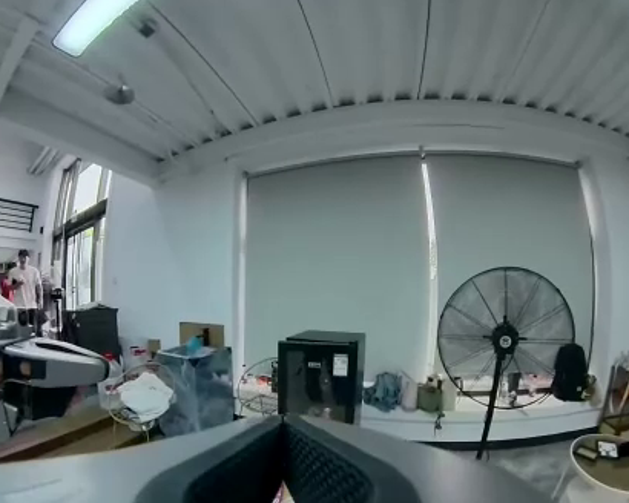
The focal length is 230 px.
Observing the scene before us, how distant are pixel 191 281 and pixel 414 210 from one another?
2.17m

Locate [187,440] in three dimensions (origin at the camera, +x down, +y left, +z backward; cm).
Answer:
(6.5, 4.4, -5.7)

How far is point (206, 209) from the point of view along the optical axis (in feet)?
7.28

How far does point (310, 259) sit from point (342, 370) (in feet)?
3.92

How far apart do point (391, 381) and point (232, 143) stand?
255.6 cm

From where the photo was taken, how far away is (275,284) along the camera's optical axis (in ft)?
6.84

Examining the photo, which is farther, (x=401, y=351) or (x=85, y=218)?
(x=85, y=218)

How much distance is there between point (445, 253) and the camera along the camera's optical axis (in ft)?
5.93

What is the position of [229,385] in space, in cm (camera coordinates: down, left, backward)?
(117.9, 75.2, -174.9)

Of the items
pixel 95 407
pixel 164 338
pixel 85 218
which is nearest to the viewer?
pixel 95 407

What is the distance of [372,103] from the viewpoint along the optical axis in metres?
1.87

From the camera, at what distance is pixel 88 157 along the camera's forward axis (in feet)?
5.19

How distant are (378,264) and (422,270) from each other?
1.192 ft

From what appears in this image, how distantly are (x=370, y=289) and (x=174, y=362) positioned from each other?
1.68m

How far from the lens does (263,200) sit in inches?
88.99

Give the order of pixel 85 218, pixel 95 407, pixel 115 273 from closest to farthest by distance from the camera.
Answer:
pixel 95 407, pixel 115 273, pixel 85 218

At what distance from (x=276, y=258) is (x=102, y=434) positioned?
2189mm

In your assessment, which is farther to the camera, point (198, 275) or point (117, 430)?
point (198, 275)

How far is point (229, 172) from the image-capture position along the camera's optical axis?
222.2 cm

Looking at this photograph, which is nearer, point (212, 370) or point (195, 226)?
point (212, 370)

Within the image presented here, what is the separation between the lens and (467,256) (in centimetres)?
176.2

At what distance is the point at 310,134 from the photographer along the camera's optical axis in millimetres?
1953

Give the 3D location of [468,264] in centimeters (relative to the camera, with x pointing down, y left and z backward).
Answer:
(6.0, -124.6, -175.1)
